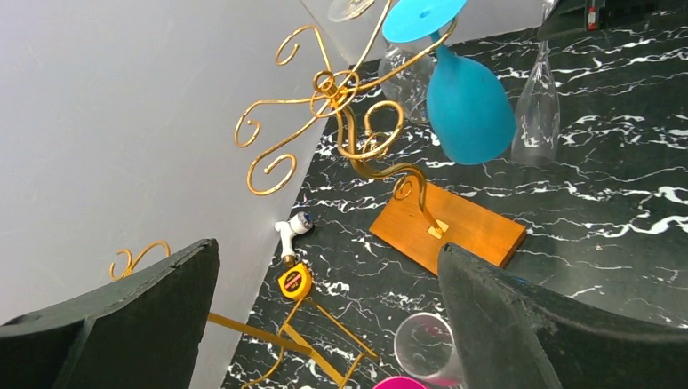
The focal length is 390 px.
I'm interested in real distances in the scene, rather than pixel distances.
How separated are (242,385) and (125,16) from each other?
0.620 meters

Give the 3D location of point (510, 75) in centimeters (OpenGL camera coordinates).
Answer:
(29.0, 20.7, -67.9)

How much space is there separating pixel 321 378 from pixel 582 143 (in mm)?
518

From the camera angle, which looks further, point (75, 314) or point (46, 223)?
point (46, 223)

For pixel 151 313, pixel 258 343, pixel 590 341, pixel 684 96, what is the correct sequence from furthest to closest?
1. pixel 258 343
2. pixel 684 96
3. pixel 151 313
4. pixel 590 341

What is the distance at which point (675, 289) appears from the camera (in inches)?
16.57

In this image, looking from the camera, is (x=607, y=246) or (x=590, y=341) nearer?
(x=590, y=341)

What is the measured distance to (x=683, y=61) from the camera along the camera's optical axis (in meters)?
0.537

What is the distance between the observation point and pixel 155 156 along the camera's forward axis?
23.27 inches

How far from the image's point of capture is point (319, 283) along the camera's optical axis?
0.676 metres

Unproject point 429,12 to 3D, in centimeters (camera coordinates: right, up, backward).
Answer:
(7.0, 14.9, -32.0)

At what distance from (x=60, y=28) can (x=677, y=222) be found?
0.797m

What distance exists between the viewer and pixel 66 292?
1.618ft

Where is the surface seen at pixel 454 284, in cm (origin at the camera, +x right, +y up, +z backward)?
(3.7, -3.0, -13.0)

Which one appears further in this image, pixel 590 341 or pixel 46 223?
pixel 46 223

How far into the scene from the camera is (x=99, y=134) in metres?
0.528

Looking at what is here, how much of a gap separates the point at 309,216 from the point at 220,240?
0.596ft

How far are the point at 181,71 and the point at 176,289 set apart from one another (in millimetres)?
604

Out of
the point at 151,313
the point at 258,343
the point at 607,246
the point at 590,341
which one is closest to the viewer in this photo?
the point at 590,341

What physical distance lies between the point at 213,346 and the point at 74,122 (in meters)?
0.426

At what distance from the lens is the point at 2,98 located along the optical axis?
44.4 centimetres

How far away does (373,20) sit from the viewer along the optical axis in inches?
32.24

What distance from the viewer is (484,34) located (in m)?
0.753
